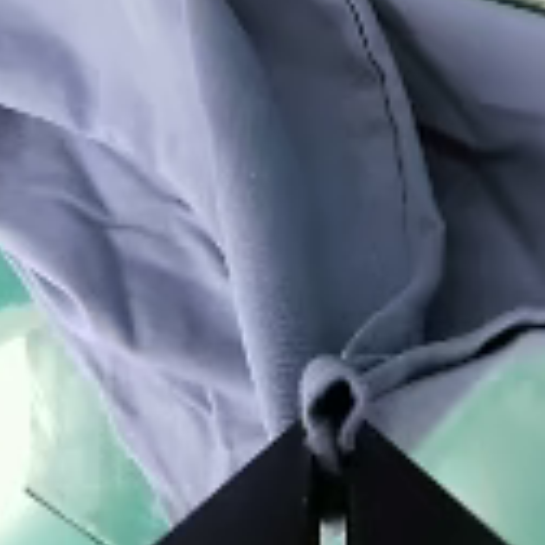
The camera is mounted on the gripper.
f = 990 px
Operator: Give an estimate of the distance between the spot at pixel (x=434, y=464) and the spot at pixel (x=421, y=495). In centimeters, please.
Robot: 22.5 centimetres
Operator: Give an estimate of the distance between the spot at pixel (x=36, y=391) and the spot at pixel (x=19, y=508). In centimeters, please.
Robot: 8.9 centimetres
Operator: Give an estimate of the distance between the spot at pixel (x=118, y=534) and the spot at pixel (x=244, y=495). In centimeters, please.
Robot: 37.8 centimetres
